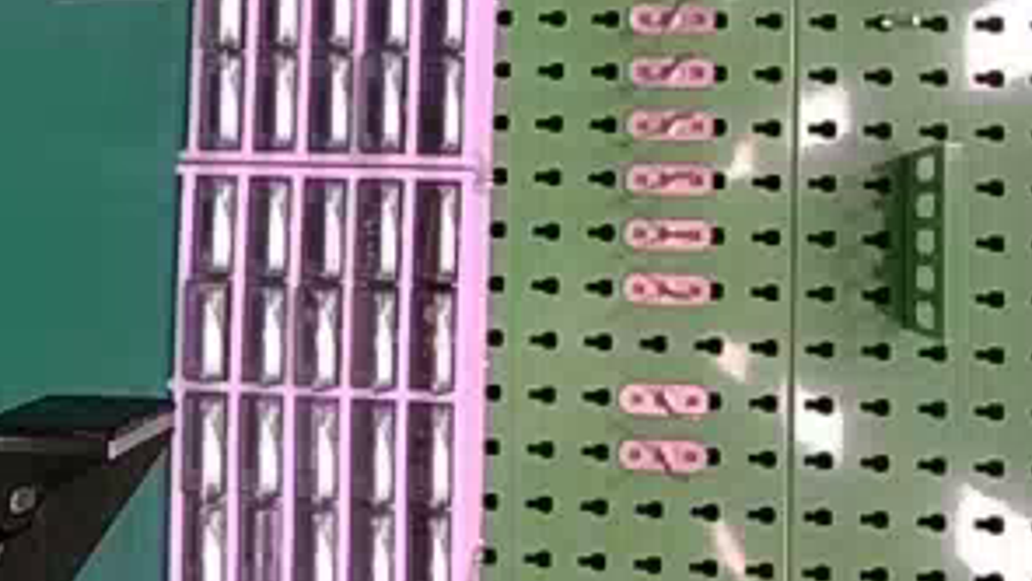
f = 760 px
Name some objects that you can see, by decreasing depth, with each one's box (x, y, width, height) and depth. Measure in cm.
pink pegboard hook: [630, 4, 87, 31]; 69.5 cm
pink pegboard hook: [630, 56, 87, 35]; 69.2 cm
pink pegboard hook: [626, 108, 91, 36]; 69.1 cm
pink pegboard hook: [626, 164, 91, 32]; 68.8 cm
pink pegboard hook: [626, 220, 88, 32]; 68.6 cm
pink pegboard hook: [623, 273, 94, 35]; 68.4 cm
pink pegboard hook: [619, 385, 91, 35]; 67.7 cm
pink pegboard hook: [619, 441, 91, 35]; 67.5 cm

